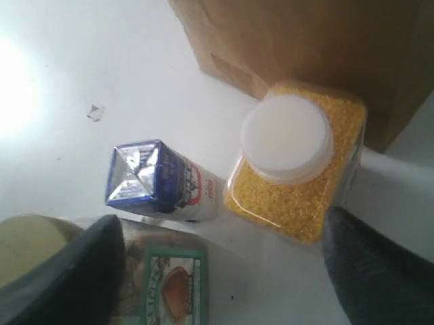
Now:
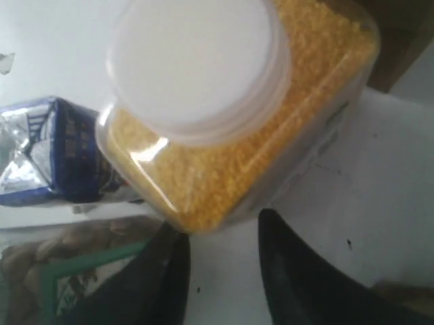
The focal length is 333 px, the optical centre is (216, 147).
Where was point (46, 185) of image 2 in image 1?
[149, 194]
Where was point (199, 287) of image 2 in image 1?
[232, 295]
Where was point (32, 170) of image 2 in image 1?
[139, 185]
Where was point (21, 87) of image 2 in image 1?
[107, 131]
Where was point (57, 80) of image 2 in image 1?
[136, 128]
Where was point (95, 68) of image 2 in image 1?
[165, 122]
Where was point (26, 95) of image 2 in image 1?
[110, 138]
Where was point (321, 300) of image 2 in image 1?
on the gripper
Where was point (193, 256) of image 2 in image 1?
[230, 268]
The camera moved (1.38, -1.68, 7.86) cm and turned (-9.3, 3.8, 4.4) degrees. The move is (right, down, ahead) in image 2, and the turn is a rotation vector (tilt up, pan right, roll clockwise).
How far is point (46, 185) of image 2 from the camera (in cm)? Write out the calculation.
In image 1: (149, 194)
Lens distortion: small
Corrected for the turn = (149, 194) rotated by (9.3, -3.8, -4.4) degrees = (128, 146)
Disparity in x = 128 - 46 = 82 px
Pixels from centre = 128 - 216 = -88 px
Depth = (focal length * move right - pixels from centre * move ahead) / disparity = (333 * 1.38 - (-88) * 7.86) / 82 = (459.54 - (-691.68)) / 82 = 1151.22 / 82 = 14.0 cm
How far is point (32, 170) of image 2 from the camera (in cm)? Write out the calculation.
In image 1: (139, 185)
Lens distortion: small
Corrected for the turn = (139, 185) rotated by (9.3, -3.8, -4.4) degrees = (117, 138)
Disparity in x = 117 - 32 = 85 px
Pixels from centre = 117 - 216 = -99 px
Depth = (focal length * move right - pixels from centre * move ahead) / disparity = (333 * 1.38 - (-99) * 7.86) / 85 = (459.54 - (-778.14)) / 85 = 1237.68 / 85 = 14.6 cm
